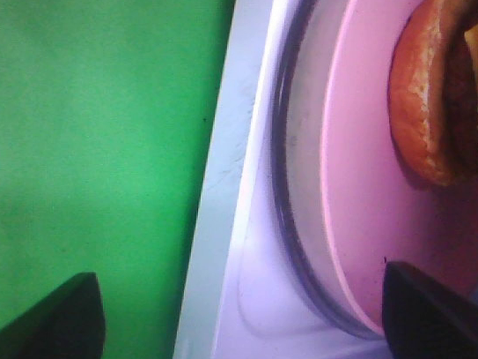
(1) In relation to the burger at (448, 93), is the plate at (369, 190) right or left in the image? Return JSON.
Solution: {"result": "left"}
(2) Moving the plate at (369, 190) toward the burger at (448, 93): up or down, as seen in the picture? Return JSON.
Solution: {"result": "up"}
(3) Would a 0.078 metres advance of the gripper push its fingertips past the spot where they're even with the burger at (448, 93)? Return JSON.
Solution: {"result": false}
